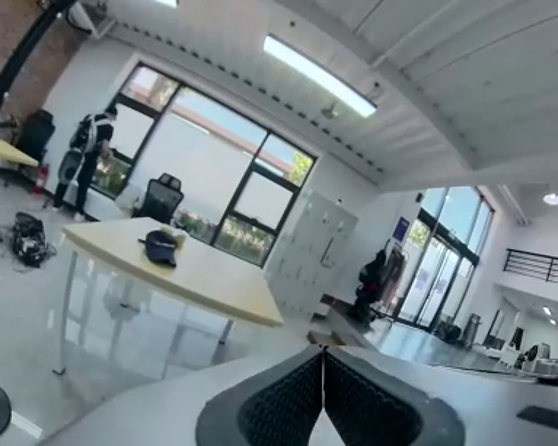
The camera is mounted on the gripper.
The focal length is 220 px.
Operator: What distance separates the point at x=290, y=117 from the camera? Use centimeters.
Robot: Approx. 332.3 centimeters.
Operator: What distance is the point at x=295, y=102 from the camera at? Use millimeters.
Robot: Approx. 3082 millimeters.
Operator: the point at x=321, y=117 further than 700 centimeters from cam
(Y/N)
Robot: N.
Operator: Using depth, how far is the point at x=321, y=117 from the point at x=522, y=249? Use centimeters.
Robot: Approx. 766.4 centimeters.
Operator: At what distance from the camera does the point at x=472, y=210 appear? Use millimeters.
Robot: Approx. 4801 millimeters.
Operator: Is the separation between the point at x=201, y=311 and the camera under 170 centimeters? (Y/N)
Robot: N.
